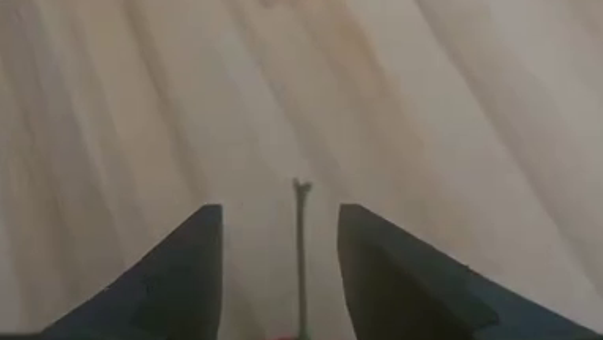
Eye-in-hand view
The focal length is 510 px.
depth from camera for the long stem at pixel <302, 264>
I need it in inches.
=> About 5.4 in from the camera.
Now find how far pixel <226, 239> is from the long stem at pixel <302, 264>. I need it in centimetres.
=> Somewhere around 2.1 cm.
